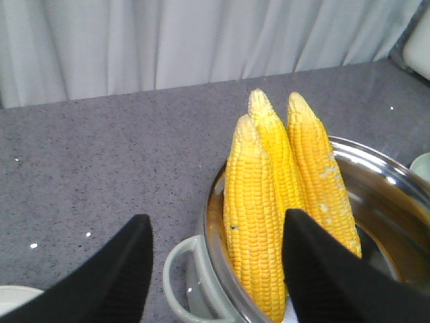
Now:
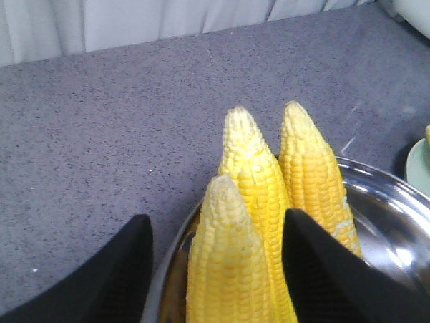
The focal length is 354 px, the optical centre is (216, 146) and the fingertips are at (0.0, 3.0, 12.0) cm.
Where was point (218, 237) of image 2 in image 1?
[242, 147]
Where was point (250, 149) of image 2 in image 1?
[264, 112]
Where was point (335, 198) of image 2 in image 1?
[323, 151]
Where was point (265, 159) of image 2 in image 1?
[273, 119]
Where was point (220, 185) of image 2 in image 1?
[243, 119]
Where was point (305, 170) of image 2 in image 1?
[302, 132]
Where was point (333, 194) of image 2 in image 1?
[322, 148]
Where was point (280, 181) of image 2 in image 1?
[284, 134]
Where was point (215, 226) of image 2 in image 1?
[240, 141]
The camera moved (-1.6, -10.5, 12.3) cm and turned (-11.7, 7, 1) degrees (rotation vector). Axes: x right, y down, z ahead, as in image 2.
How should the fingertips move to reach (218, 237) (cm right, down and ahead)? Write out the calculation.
Match in image 1: (242, 147)
Lens distortion: small
With the camera's turn undone = (242, 147) rotated by (11.7, -7, -1) degrees = (198, 74)
Disparity in y = 74 − 237 = -163 px
Pixels from centre = 74 − 146 = -72 px
Depth = (focal length × move down − pixels from centre × move ahead) / disparity = (354 × (-10.5) − (-72) × 12.3) / (-163) = (-3717 − (-885.6)) / (-163) = -2831.4 / (-163) = 17.4 cm
Right of the camera = (x − centre x) × depth / focal length = (218 − 216) × 17.4 / 354 = 0.1 cm
Down from the camera = (y − centre y) × depth / focal length = (237 − 146) × 17.4 / 354 = 4.5 cm
Offset = (right, down, depth) − fingertips = (0.1, 4.5, 17.4) − (0.0, 3.0, 12.0) = (0.1, 1.5, 5.4) cm
Is that point where the fingertips would close? no
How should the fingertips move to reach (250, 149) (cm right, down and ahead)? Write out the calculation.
Match in image 1: (264, 112)
Lens distortion: small
With the camera's turn undone = (264, 112) rotated by (11.7, -7, -1) degrees = (220, 37)
Disparity in y = 37 − 149 = -112 px
Pixels from centre = 37 − 146 = -109 px
Depth = (focal length × move down − pixels from centre × move ahead) / disparity = (354 × (-10.5) − (-109) × 12.3) / (-112) = (-3717 − (-1340.7)) / (-112) = -2376.3 / (-112) = 21.2 cm
Right of the camera = (x − centre x) × depth / focal length = (250 − 216) × 21.2 / 354 = 2.0 cm
Down from the camera = (y − centre y) × depth / focal length = (149 − 146) × 21.2 / 354 = 0.2 cm
Offset = (right, down, depth) − fingertips = (2.0, 0.2, 21.2) − (0.0, 3.0, 12.0) = (2.0, -2.8, 9.2) cm
Is that point where the fingertips would close? no
